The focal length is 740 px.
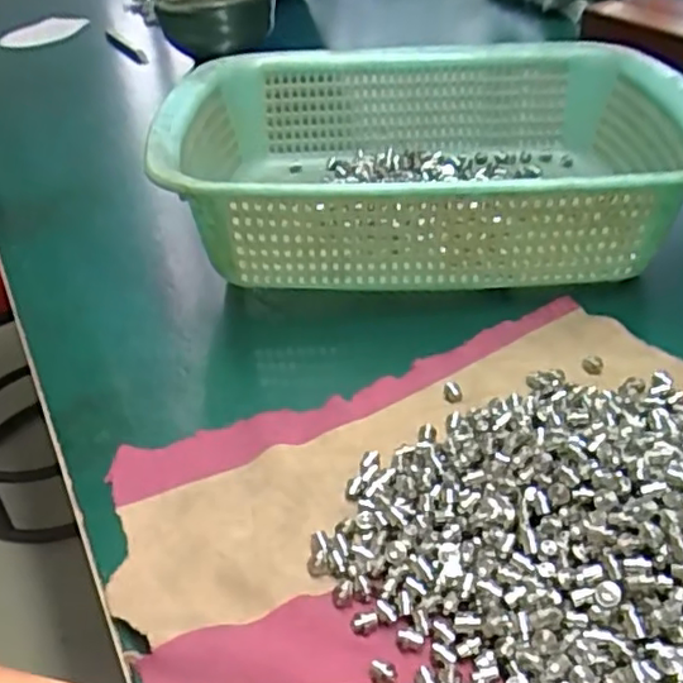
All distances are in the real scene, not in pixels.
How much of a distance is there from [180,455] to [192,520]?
39 mm

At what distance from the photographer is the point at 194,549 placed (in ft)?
0.936

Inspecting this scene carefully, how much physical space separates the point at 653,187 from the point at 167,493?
25.8 centimetres

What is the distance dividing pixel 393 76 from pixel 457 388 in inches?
10.78

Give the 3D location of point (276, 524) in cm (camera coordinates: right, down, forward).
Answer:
(-2.6, 7.3, 29.4)

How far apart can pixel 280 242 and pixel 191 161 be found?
81 mm

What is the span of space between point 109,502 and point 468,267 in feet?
0.692

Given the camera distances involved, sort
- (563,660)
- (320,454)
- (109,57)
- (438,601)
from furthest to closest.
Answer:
(109,57), (320,454), (438,601), (563,660)

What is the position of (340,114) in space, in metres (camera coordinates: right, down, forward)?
(-0.001, -0.157, 0.526)

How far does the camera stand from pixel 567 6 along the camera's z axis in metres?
0.781

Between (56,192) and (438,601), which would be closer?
(438,601)

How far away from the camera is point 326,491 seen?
30.6 centimetres

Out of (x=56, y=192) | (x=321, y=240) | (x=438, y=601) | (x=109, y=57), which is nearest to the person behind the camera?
(x=438, y=601)

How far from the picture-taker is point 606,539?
0.251 meters

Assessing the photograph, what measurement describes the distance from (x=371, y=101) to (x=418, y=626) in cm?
38.4

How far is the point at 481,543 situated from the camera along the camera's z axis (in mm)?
271

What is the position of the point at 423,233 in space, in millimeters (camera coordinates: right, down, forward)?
(40, -53, 370)

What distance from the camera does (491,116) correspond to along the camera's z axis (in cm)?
52.7

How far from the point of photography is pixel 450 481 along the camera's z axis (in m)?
0.289

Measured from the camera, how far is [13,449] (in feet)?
4.456

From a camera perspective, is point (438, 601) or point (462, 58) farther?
point (462, 58)

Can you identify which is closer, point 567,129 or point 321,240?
point 321,240

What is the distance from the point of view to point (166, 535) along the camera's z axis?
0.962ft
